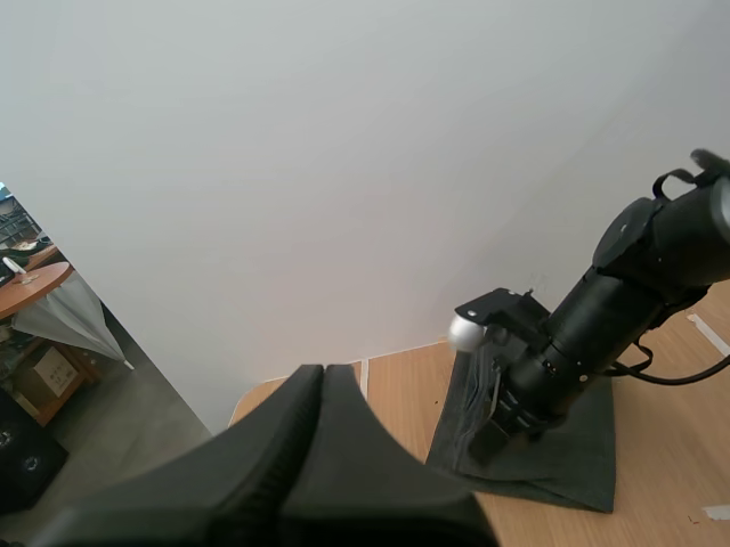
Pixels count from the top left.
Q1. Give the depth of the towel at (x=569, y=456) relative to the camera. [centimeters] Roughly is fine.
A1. 45 centimeters.

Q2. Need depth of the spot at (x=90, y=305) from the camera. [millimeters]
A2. It's 2297 millimeters away.

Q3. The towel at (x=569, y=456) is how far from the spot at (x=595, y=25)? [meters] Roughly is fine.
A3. Roughly 0.44 meters in a straight line.

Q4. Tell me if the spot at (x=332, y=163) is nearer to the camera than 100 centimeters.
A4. yep

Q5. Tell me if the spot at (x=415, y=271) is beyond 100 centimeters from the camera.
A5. nope

